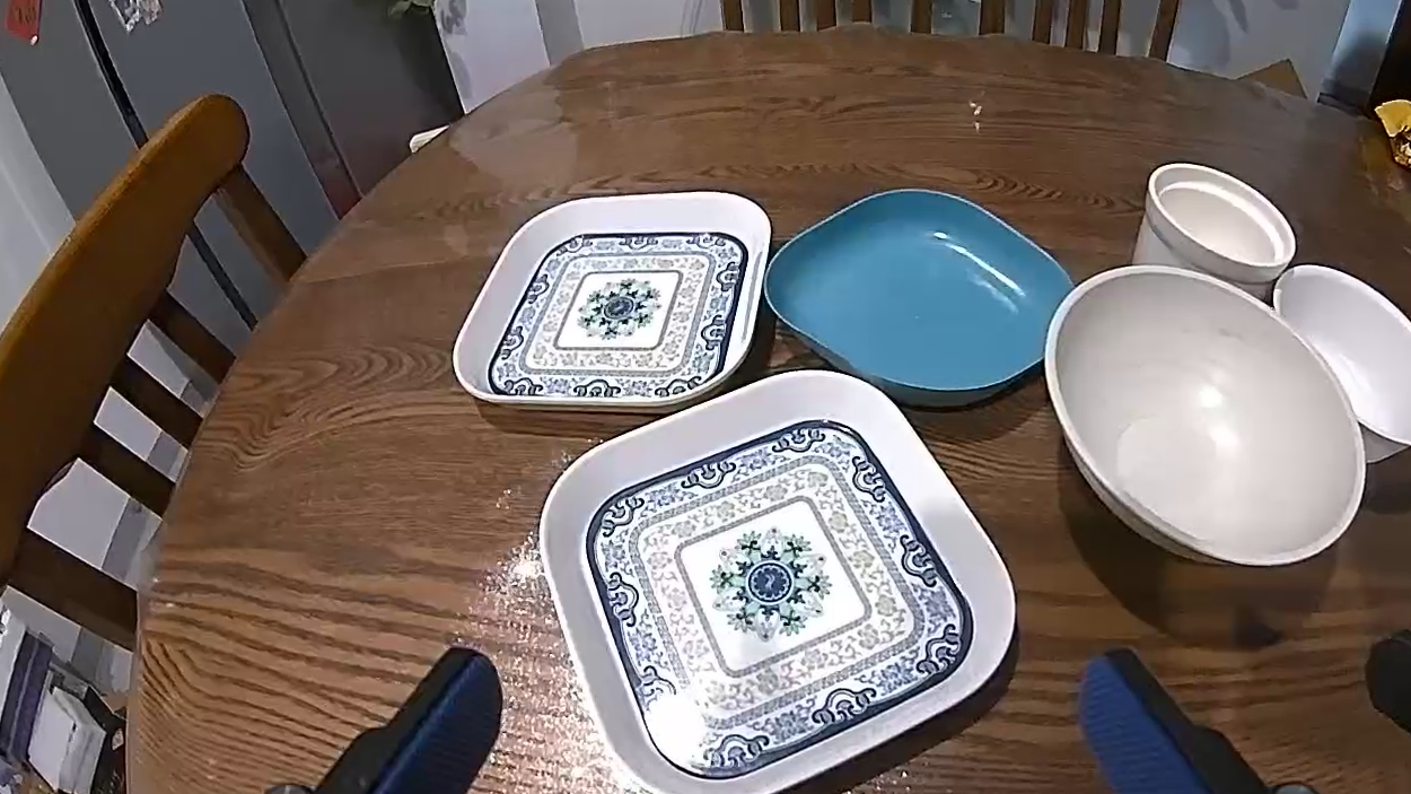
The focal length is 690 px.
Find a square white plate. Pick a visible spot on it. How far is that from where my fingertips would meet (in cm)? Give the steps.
Where the fingertips would meet: pixel (798, 638), depth ≈ 13.1 cm
Square white plate: pixel (773, 583), depth ≈ 24.5 cm
Ahead = object depth − fingertip depth = 24.5 − 13.1 = 11.4 cm
Right of the fingertips ≈ -0.9 cm
Down from the fingertips ≈ 1.0 cm
Total distance = √(ahead² + right² + down²) = √(11.4² + (-0.9)² + 1.0²) = 11.5 cm
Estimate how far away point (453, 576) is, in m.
0.252
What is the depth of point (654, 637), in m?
0.233
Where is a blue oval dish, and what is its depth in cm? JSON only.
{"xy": [918, 291], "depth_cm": 32.6}
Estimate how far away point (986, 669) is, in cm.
21.4
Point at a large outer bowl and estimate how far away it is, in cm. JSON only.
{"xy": [1200, 415], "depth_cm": 27.0}
